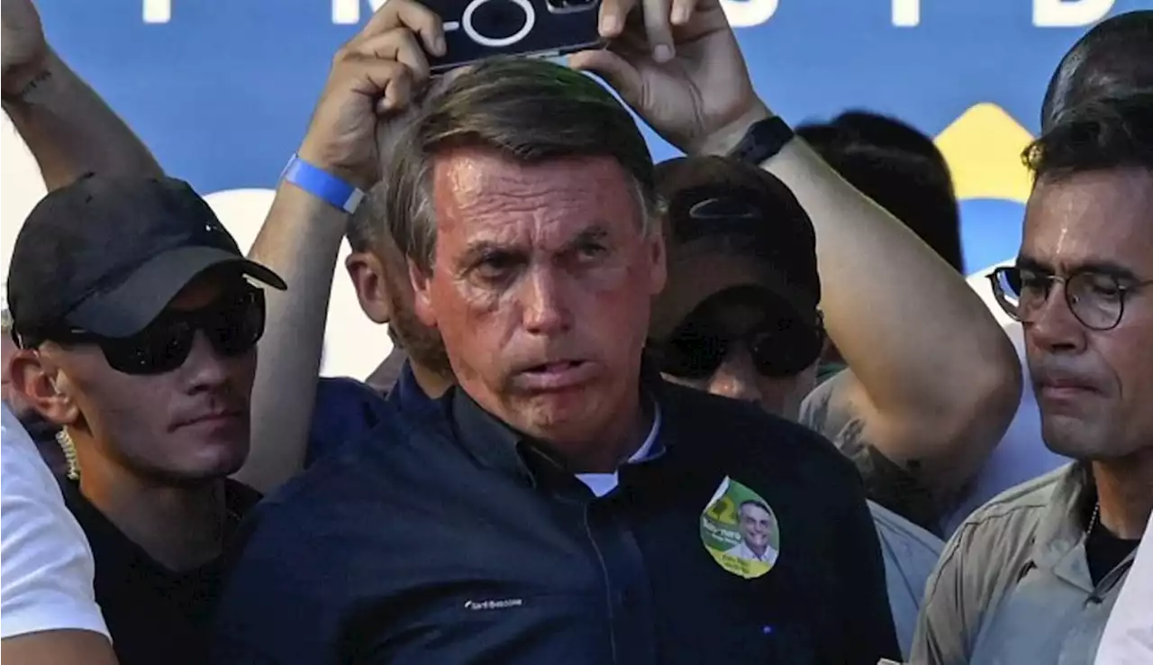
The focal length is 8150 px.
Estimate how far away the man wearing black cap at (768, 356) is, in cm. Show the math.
Opposite edges: (699, 156), (902, 652)
Actual size ~ 36.6 cm
Size in pixels = sqrt((902 - 699)**2 + (652 - 156)**2) = 536 px
Distance = focal length * actual size / size in pixels = 8150 * 36.6 / 536 = 556.5 cm
